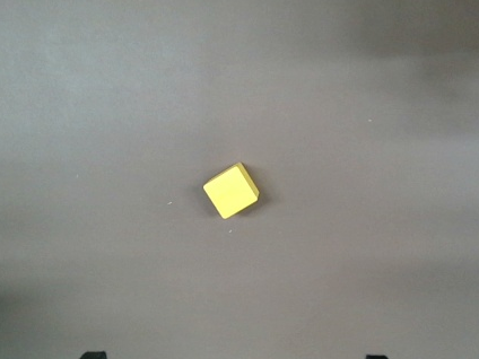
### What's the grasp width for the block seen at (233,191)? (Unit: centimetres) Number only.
5.5

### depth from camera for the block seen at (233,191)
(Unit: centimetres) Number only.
53.1

